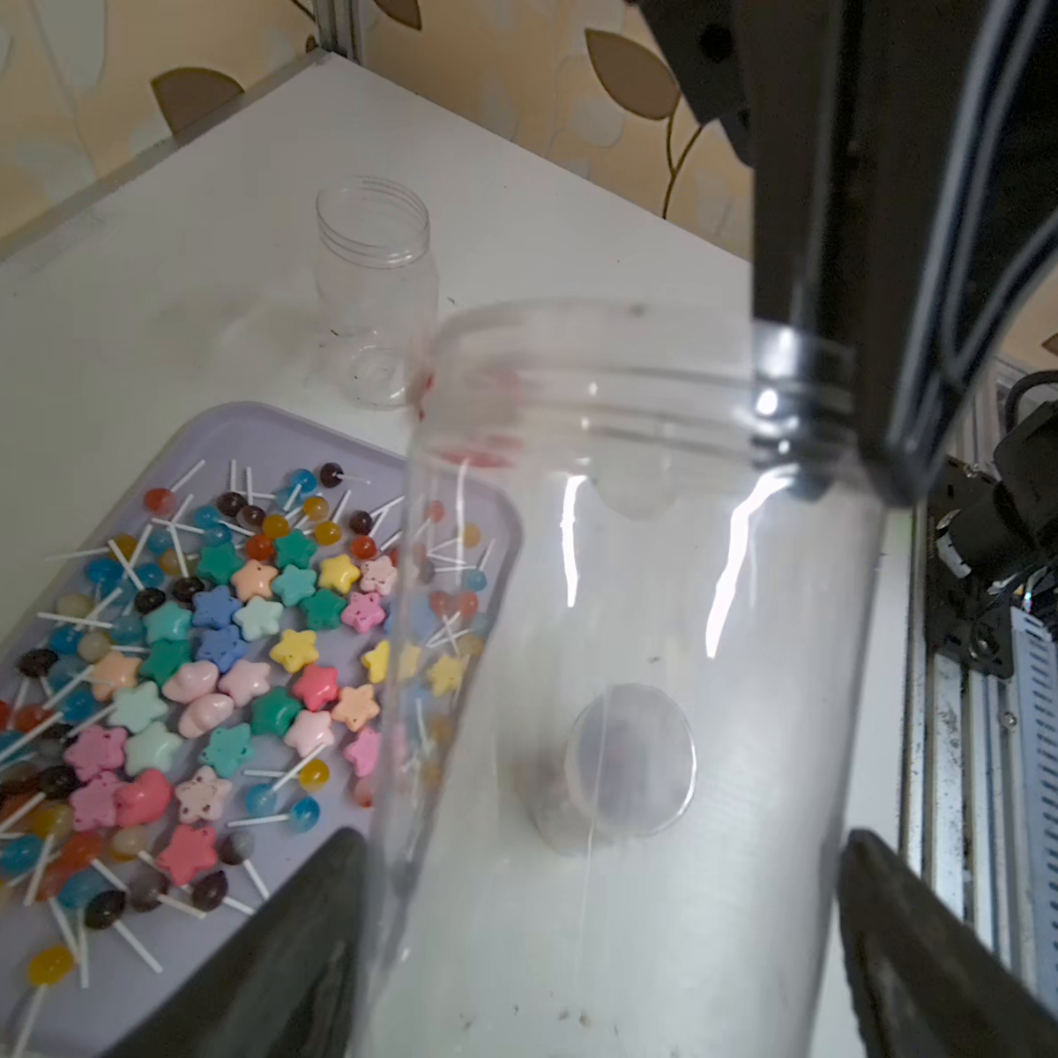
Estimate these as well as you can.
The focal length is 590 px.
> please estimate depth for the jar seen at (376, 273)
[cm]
34.3
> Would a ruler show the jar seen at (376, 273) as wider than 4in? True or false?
false
